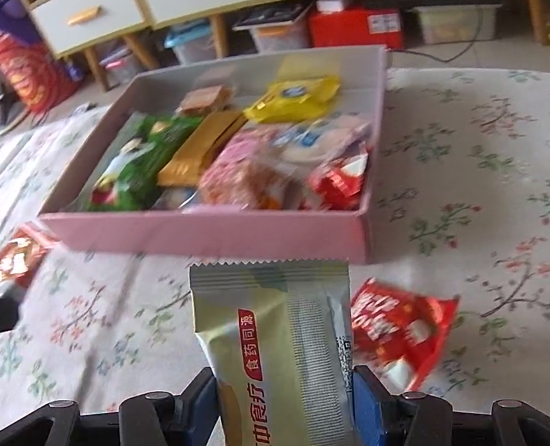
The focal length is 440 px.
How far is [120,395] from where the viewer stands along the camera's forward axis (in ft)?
0.787

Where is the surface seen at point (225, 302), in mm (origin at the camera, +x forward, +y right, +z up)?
(139, -16, -25)

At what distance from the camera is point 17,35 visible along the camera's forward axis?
1189mm

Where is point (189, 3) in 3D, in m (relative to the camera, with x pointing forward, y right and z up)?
(1.038, -0.223, 0.581)

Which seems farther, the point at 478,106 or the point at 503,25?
the point at 503,25

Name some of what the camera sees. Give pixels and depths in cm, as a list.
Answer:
- pale-gold foil snack packet (280,365): 12.9 cm

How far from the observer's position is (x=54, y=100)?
141.9 cm

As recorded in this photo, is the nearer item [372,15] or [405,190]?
[405,190]

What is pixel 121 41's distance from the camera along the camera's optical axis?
4.031 ft

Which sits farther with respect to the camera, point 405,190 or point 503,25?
point 503,25

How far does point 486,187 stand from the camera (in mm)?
272

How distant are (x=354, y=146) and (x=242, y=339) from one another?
0.180 metres

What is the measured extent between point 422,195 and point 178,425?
236 mm

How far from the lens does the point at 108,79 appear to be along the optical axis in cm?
133.6

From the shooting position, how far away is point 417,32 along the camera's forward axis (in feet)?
3.366

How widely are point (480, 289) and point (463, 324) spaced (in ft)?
0.081

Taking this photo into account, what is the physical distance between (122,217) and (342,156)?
0.148 m

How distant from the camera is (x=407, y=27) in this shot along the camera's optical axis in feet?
3.360
